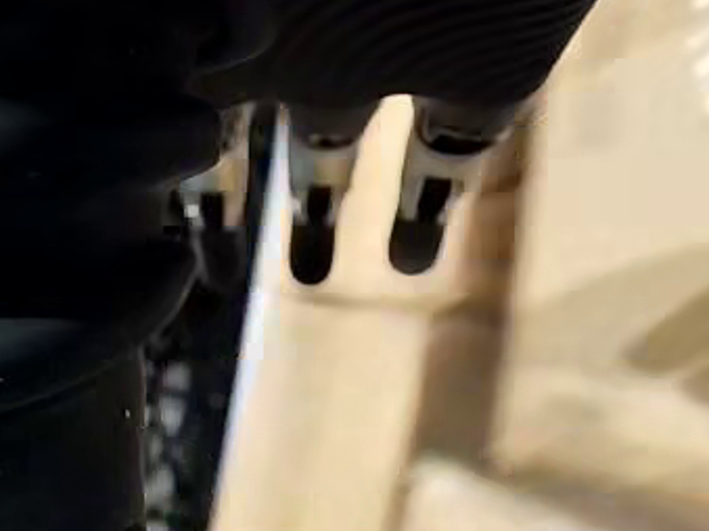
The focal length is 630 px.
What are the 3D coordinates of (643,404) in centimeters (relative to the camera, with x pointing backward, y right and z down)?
(-17.0, 7.0, 3.5)

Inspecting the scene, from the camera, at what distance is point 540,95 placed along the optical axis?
0.691 ft

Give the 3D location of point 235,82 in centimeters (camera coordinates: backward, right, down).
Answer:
(-9.1, -1.7, -2.5)

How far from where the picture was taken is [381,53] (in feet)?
0.293

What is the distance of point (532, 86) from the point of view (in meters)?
0.106

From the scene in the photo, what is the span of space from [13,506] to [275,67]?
6.4cm

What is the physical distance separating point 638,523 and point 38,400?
157 mm

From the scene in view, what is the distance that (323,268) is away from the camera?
0.167 meters

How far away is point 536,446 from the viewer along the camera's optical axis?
7.65 inches

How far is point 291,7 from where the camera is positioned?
77 millimetres

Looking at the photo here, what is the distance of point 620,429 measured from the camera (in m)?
0.174

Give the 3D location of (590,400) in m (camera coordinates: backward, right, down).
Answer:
(-0.182, 0.062, 0.037)

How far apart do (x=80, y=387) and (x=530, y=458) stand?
6.50 inches

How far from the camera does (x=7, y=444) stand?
2.12 inches

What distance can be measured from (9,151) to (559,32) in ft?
0.243

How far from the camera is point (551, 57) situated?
10.0cm
